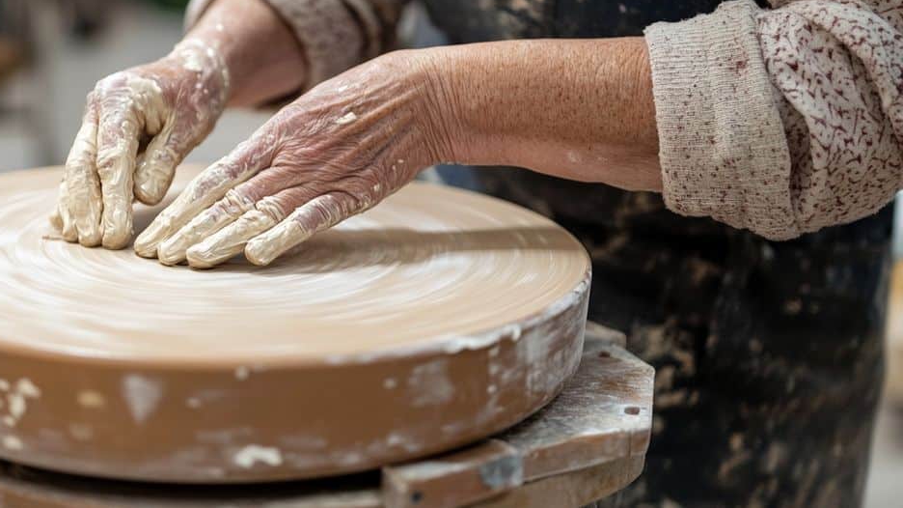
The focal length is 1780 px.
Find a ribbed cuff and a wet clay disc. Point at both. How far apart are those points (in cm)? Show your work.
Ribbed cuff: at (720, 122), depth ≈ 100.9 cm
Wet clay disc: at (214, 335), depth ≈ 90.6 cm
Offset in the image plane ≈ 30.2 cm
Depth offset = 100.9 - 90.6 = 10.3 cm
Distance = √(offset in the image plane² + depth offset²) = √(30.2² + 10.3²) = 31.9 cm
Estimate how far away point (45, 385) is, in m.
0.879
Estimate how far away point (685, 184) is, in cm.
103.3
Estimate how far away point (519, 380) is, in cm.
93.8
